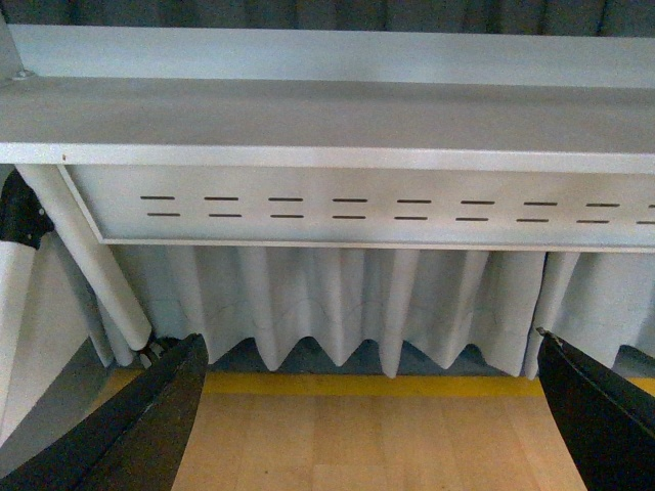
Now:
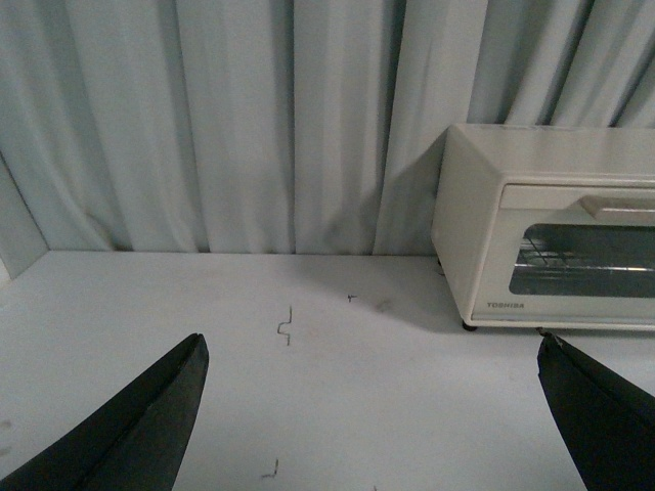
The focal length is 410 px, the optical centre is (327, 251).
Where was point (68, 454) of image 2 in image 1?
on the gripper
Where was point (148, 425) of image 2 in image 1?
on the gripper
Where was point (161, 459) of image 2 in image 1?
on the gripper
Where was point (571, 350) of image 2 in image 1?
on the gripper
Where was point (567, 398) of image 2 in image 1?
on the gripper
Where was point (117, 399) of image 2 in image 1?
on the gripper
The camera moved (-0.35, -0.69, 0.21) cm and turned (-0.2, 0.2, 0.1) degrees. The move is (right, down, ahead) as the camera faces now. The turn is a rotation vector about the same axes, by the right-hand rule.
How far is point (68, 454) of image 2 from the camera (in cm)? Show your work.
Same point in image 1: it moves with the camera, so can't triangulate
Estimated depth ≈ 6.3 cm
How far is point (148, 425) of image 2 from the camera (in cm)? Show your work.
Same point in image 1: it moves with the camera, so can't triangulate
Estimated depth ≈ 7.3 cm
